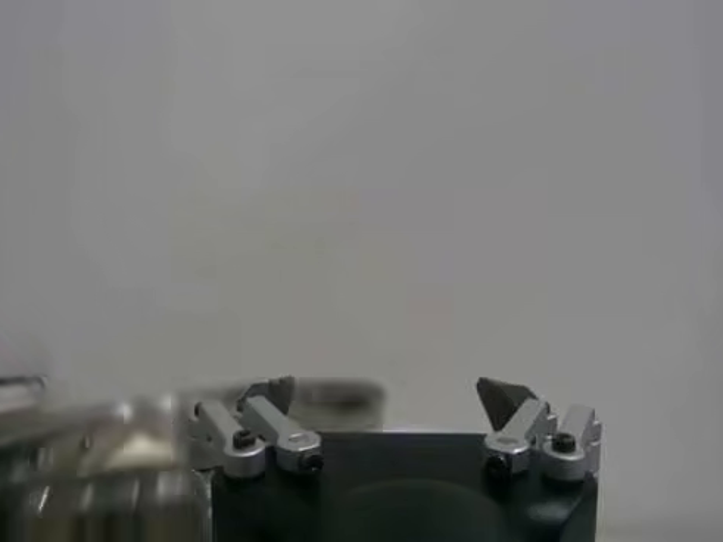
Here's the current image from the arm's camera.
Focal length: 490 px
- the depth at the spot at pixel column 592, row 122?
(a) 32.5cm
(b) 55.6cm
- b
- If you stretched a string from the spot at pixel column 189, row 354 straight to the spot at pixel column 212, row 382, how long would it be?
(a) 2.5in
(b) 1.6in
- a
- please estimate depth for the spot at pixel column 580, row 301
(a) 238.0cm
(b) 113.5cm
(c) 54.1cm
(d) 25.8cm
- c
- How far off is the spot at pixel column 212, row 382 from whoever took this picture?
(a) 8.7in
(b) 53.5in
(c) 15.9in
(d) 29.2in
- d
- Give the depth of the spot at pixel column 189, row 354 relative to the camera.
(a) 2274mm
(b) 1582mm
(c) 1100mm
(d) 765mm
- d
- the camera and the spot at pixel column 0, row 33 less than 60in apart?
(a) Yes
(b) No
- a
